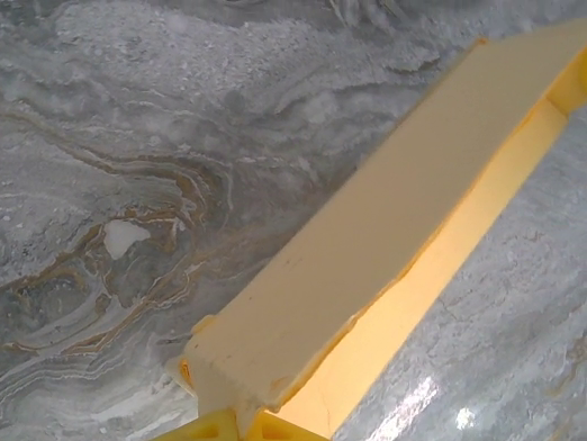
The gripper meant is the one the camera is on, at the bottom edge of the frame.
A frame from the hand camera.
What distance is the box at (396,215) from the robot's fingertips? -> 66 millimeters.
